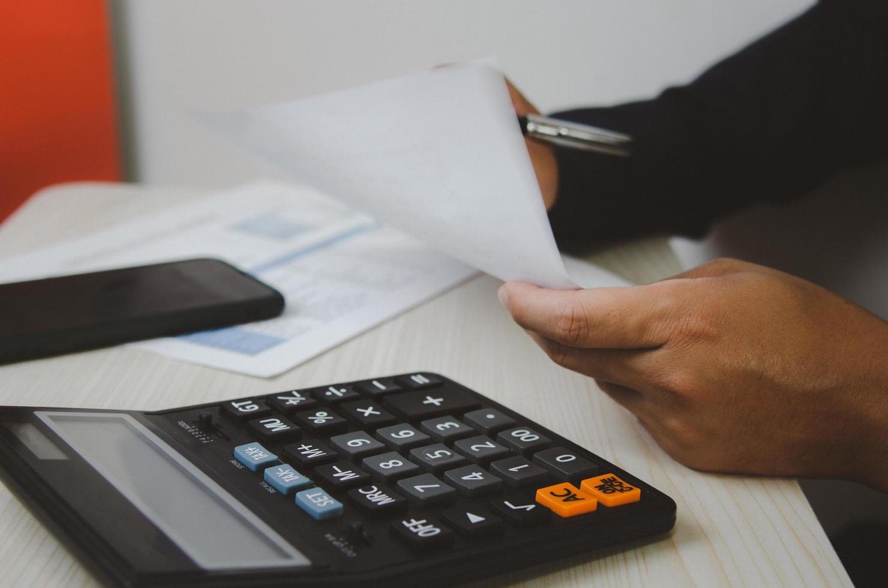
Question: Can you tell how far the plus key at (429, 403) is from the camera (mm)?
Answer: 422 millimeters.

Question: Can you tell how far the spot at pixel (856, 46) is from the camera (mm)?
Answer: 705 millimeters.

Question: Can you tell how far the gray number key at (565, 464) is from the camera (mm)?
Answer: 382 millimeters.

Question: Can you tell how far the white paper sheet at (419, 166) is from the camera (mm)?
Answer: 488 millimeters.

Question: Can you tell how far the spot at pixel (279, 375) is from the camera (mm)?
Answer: 475 millimeters.

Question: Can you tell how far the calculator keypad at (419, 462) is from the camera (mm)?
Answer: 379 millimeters.

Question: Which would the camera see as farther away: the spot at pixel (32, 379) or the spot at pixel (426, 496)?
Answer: The spot at pixel (32, 379).

